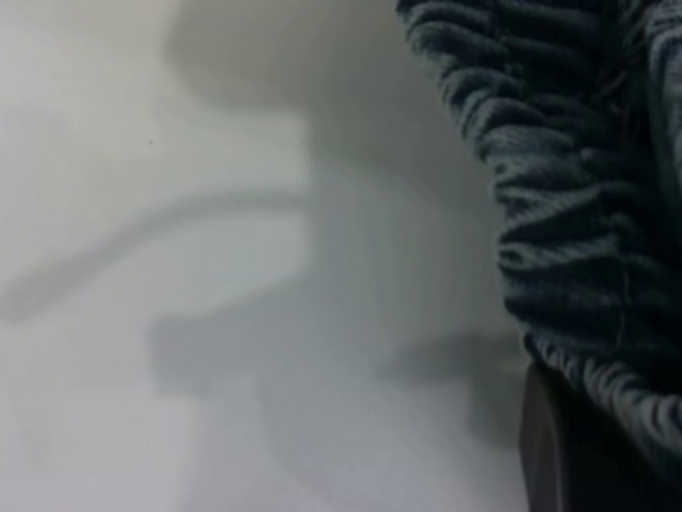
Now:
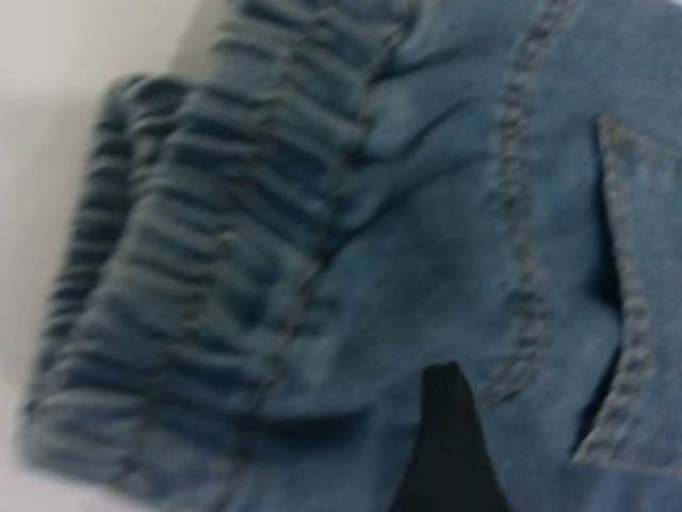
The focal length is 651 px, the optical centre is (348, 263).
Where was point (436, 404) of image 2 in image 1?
on the gripper
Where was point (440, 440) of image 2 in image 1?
on the gripper
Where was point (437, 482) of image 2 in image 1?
on the gripper
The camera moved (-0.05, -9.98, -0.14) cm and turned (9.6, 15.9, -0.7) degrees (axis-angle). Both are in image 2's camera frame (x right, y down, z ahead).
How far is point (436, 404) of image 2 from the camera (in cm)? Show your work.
Same point in image 1: it moves with the camera, so can't triangulate
Depth by eye ≈ 10.9 cm
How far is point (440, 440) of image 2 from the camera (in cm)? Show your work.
Same point in image 1: it moves with the camera, so can't triangulate
Depth by eye ≈ 9.8 cm
